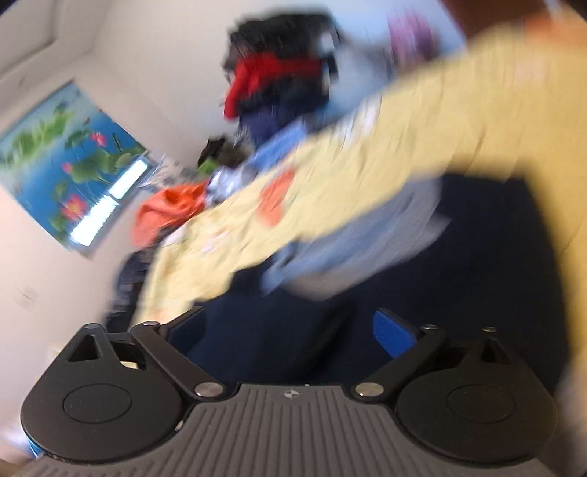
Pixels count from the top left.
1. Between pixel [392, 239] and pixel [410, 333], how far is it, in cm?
13.4 centimetres.
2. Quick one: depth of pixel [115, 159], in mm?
2023 millimetres.
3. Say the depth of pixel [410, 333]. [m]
0.092 metres.
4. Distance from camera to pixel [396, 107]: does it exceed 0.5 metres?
Nope.
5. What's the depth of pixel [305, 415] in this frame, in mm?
48 millimetres.
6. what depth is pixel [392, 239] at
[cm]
21.4 centimetres.
